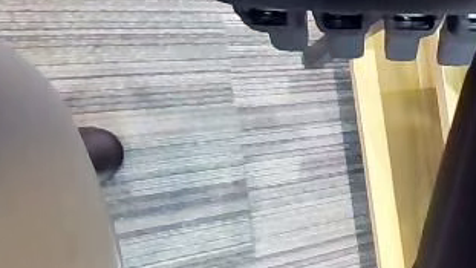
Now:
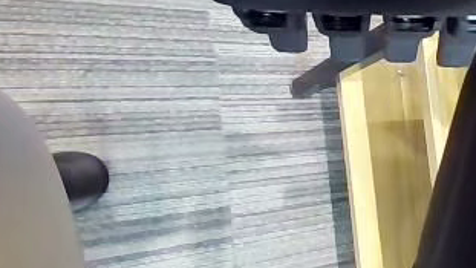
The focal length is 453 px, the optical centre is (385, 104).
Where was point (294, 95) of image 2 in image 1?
[306, 65]
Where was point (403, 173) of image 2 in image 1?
[419, 142]
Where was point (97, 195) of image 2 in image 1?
[112, 170]
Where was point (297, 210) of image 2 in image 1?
[313, 182]
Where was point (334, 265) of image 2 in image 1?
[352, 236]
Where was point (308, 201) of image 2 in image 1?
[324, 173]
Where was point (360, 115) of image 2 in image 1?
[373, 86]
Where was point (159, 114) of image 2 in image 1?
[171, 88]
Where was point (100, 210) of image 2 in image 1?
[117, 186]
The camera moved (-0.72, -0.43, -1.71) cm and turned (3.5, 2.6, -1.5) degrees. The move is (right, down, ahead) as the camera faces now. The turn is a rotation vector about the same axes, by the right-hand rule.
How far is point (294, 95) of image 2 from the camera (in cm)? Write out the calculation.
Match in image 1: (306, 65)
Lens distortion: small
Without the rotation = (306, 65) rotated by (-3.5, -2.6, 1.5) degrees = (286, 90)
Disparity in x = 286 - 294 = -8 px, too small to triangulate
Depth by eye: about 60.7 cm
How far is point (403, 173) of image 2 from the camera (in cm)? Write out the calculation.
Match in image 1: (419, 142)
Lens distortion: small
Without the rotation = (419, 142) rotated by (-3.5, -2.6, 1.5) degrees = (397, 171)
Disparity in x = 397 - 403 = -6 px, too small to triangulate
Depth by eye: about 55.5 cm
